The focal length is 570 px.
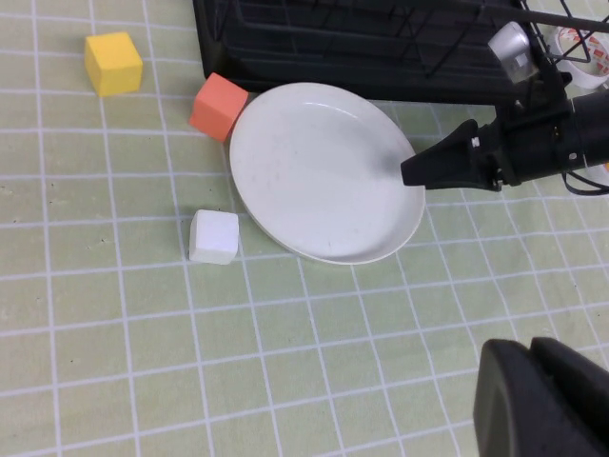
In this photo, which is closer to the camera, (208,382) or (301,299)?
(208,382)

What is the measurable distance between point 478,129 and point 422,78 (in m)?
0.178

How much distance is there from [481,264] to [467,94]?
21.1 centimetres

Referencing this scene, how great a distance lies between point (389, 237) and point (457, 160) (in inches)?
3.92

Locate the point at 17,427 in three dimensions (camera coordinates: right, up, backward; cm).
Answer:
(-18.5, -12.5, -37.7)

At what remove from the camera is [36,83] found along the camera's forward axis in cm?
50.7

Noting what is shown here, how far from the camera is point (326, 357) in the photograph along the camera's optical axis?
0.467m

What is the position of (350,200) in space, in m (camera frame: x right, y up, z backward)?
(0.048, 0.035, -0.555)

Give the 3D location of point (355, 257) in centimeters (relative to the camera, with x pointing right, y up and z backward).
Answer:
(4.9, -1.9, -52.2)

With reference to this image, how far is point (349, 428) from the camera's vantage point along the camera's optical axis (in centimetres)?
44.5

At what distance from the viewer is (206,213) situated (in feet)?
1.518

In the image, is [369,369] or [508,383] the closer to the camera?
[508,383]

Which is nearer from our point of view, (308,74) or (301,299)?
(301,299)

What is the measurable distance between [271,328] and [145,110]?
0.233 metres

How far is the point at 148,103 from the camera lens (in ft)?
1.752

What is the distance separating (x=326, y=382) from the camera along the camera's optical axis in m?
0.458

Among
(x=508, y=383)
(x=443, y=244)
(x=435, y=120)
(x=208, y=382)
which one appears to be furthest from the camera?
(x=435, y=120)

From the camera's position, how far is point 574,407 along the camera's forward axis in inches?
3.46

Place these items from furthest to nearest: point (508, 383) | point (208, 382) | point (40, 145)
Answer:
1. point (40, 145)
2. point (208, 382)
3. point (508, 383)

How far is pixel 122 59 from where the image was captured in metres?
0.500

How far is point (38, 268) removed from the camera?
430 mm

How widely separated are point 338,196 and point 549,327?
0.236 m

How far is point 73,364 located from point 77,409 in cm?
3.2
